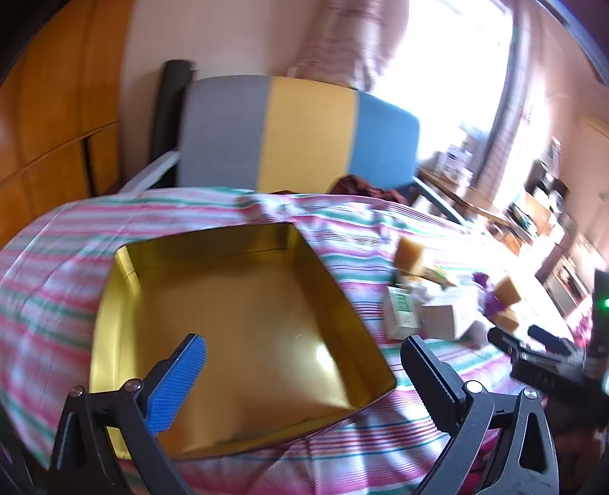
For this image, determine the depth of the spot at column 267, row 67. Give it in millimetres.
Depth: 852 mm.
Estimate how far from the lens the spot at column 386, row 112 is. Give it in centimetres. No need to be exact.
The camera is 87 cm from the spot at column 386, row 112.
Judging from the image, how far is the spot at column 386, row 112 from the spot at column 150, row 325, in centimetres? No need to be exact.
Around 117 cm.
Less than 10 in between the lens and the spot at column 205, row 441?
Yes
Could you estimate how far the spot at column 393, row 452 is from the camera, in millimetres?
I'd say 169 mm.
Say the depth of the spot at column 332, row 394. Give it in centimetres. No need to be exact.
The depth is 22 cm.
